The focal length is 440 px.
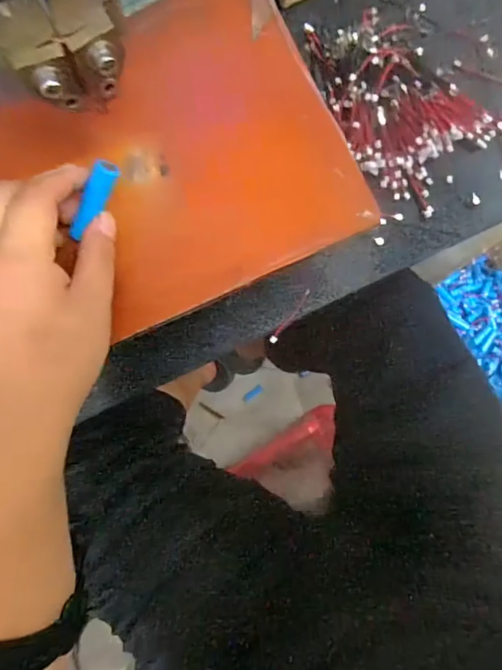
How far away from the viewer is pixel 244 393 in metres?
1.063

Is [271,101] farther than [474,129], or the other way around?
[474,129]

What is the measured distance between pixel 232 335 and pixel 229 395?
689 mm

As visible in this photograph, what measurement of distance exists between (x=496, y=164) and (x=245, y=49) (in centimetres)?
23.9

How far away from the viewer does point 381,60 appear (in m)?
0.384

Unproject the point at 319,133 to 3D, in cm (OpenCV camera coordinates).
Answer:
(4.4, -13.0, 28.2)

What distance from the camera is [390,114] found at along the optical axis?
377 millimetres

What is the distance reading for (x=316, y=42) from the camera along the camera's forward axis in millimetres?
405

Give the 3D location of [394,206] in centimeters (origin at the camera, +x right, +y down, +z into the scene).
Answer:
(12.5, -11.2, 38.4)

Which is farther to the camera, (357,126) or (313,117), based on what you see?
(357,126)

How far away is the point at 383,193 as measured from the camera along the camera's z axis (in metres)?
0.382

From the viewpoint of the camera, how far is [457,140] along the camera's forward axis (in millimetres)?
375

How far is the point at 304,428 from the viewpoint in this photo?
90.8 cm

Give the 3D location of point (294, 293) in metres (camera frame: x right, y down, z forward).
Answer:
(0.038, -0.036, 0.381)

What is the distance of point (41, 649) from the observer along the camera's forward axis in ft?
0.810

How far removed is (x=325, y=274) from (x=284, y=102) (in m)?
0.144

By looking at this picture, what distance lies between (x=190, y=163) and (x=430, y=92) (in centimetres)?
24.2

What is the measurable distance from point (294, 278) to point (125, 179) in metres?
0.165

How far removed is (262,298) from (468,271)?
688mm

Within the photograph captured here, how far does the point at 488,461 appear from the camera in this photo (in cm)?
47.3
